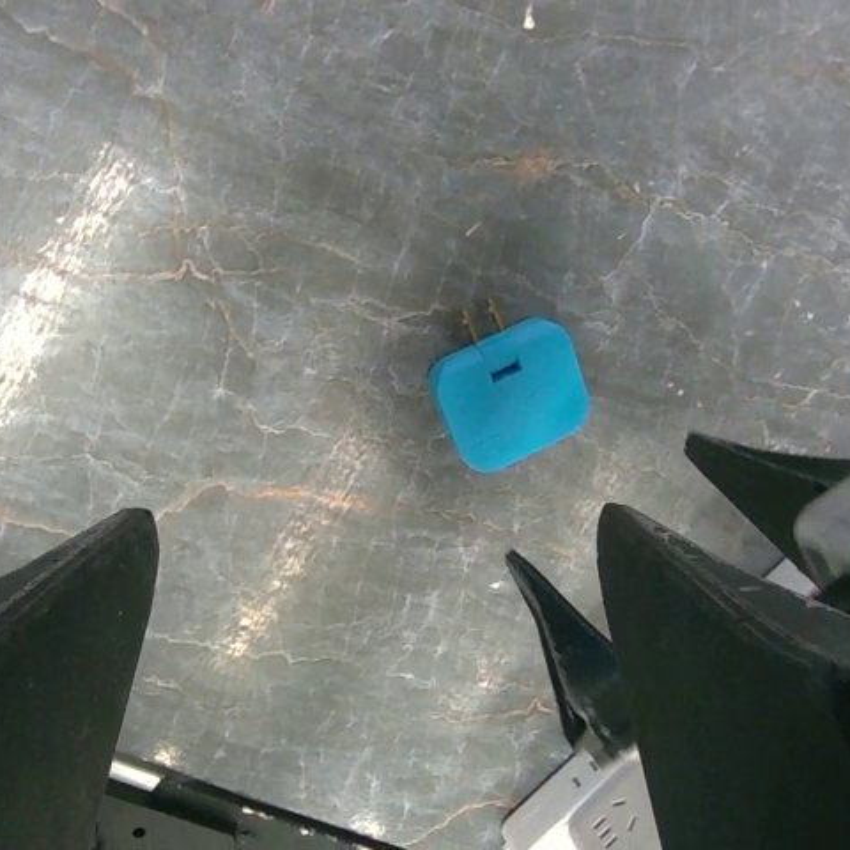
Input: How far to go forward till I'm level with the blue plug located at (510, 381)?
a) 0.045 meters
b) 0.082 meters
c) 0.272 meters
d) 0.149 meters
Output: d
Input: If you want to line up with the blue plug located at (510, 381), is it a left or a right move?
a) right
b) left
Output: a
